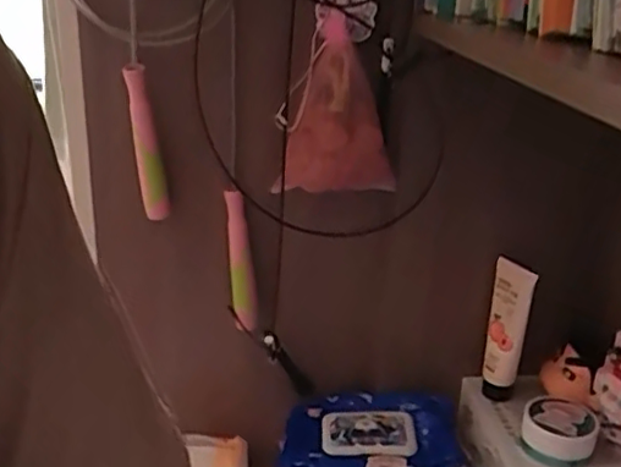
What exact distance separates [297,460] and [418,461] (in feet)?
0.393

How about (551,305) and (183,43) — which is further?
(551,305)

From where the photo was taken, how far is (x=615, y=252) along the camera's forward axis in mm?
529

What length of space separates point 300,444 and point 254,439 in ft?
0.183

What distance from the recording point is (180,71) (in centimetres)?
67.1

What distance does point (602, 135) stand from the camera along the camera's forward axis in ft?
1.217

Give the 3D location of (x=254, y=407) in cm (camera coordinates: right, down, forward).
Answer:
(-5.9, 18.3, 77.3)

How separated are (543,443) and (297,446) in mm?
240

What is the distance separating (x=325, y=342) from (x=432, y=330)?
0.156 metres

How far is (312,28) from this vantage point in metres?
0.673

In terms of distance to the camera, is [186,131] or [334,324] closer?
[186,131]

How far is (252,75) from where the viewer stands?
0.679 meters

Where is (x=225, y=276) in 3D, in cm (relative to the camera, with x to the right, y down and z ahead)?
(-8.5, 4.4, 73.6)

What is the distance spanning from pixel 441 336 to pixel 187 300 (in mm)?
292

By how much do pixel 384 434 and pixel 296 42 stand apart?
40.3 centimetres

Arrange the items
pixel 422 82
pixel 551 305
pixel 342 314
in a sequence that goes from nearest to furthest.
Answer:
pixel 422 82, pixel 551 305, pixel 342 314

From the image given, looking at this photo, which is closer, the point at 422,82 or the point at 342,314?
the point at 422,82

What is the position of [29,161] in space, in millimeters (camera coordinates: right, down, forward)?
(-92, -23, 241)

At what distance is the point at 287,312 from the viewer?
37.52 inches

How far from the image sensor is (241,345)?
0.749 meters

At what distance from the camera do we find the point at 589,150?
414 mm

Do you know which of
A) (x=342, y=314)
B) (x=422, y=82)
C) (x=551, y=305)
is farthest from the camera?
(x=342, y=314)

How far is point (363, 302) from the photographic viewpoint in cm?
88.9
